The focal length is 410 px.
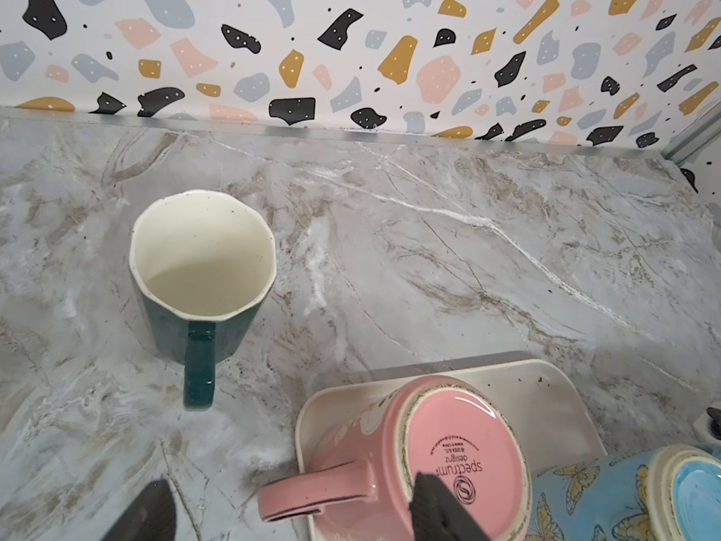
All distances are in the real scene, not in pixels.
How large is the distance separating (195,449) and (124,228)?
7.22 inches

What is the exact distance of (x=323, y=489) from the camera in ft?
0.71

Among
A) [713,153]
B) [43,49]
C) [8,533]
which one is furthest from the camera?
[713,153]

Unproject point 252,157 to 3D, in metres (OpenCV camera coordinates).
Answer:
(-0.117, -0.111, 0.422)

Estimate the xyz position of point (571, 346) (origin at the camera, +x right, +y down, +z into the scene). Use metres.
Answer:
(0.207, 0.072, 0.458)

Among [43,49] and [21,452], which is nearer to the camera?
[21,452]

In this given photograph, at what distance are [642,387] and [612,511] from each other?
8.96 inches

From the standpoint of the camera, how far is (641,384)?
468mm

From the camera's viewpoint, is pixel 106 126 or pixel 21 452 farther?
pixel 106 126

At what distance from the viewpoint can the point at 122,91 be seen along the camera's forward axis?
390mm

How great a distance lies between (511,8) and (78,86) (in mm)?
454

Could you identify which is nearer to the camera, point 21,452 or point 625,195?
point 21,452

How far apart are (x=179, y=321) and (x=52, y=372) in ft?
0.45

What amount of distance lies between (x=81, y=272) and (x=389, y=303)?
10.51 inches

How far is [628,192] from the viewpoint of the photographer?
64.7cm

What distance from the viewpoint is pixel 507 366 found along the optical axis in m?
0.40

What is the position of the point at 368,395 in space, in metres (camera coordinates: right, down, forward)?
(0.004, 0.095, 0.341)

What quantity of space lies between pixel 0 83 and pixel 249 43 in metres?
0.24

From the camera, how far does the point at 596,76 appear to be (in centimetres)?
59.2

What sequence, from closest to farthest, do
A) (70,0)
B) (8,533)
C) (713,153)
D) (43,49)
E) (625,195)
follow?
(8,533) < (70,0) < (43,49) < (625,195) < (713,153)

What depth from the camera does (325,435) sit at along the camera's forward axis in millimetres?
300

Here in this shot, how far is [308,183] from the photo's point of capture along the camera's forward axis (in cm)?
43.3

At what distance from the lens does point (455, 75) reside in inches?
20.33
